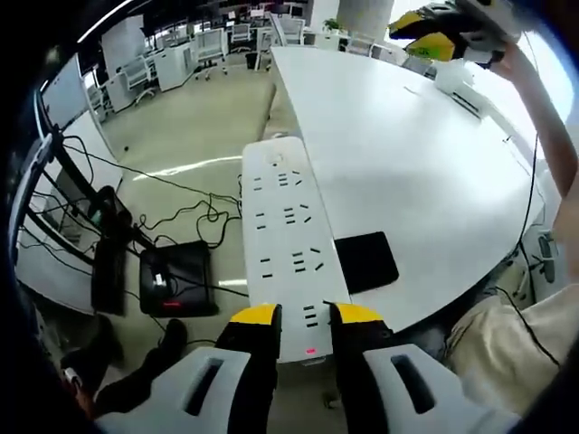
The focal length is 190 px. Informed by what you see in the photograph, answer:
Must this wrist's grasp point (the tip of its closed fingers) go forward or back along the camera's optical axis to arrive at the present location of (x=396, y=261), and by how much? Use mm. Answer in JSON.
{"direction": "forward", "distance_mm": 37}

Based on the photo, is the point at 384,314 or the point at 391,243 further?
the point at 391,243

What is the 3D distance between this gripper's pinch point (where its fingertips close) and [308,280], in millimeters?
12

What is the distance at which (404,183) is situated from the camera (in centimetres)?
21.7

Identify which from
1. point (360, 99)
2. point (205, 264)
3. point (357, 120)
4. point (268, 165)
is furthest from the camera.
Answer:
point (205, 264)

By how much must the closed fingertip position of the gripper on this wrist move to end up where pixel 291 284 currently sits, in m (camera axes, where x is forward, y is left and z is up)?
(0.008, 0.005, 0.001)

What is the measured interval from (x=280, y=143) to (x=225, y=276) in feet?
2.70

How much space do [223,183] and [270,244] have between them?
112.1 cm

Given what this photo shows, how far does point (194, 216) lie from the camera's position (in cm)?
99.7

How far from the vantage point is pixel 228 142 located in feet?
4.47

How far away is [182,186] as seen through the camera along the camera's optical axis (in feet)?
3.60

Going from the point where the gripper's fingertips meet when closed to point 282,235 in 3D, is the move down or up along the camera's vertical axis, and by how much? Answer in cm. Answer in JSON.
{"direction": "up", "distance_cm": 3.5}

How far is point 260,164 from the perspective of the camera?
19.7cm

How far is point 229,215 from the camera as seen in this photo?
102.6 centimetres

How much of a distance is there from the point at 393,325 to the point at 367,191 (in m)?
0.14

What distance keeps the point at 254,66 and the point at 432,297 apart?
148.37 inches

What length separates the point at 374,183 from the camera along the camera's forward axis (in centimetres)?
21.0

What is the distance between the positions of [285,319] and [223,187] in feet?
3.75

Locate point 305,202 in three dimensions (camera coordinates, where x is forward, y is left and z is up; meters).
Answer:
(0.170, -0.002, 0.013)

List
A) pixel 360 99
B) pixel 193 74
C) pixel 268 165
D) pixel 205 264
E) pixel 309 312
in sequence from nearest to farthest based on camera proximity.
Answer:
pixel 309 312 < pixel 268 165 < pixel 360 99 < pixel 205 264 < pixel 193 74

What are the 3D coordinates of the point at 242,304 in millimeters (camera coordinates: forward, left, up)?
(798, 286, -415)

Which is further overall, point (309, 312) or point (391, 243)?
point (391, 243)

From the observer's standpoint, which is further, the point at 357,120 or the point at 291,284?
the point at 357,120

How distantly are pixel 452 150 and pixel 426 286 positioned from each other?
0.34 meters

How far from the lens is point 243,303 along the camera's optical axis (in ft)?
2.63

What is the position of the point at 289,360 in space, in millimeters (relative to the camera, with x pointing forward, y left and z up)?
(102, 9, -98)

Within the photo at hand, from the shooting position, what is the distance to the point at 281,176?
18.5 cm
